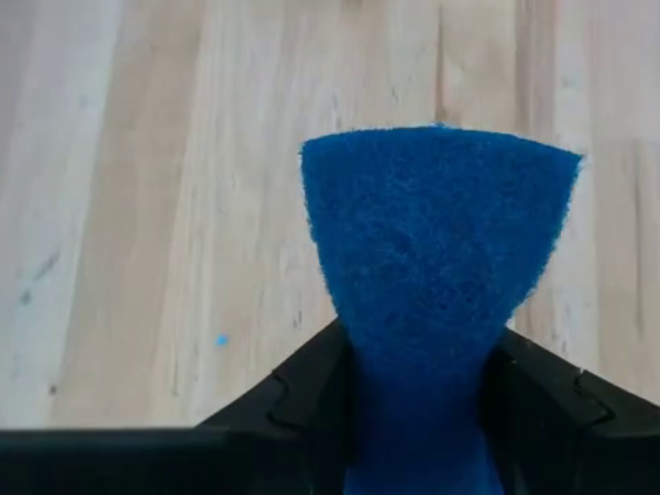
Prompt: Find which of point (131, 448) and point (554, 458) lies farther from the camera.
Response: Point (554, 458).

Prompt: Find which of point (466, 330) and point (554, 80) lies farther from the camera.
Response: Point (554, 80).

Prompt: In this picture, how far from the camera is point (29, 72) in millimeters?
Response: About 261 millimeters.

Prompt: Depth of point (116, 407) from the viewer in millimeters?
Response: About 229 millimeters.

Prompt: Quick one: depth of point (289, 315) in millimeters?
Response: About 234 millimeters.

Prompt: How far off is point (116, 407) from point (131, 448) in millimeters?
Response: About 223 millimeters.

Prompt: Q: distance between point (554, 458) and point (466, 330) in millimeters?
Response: About 25 millimeters.

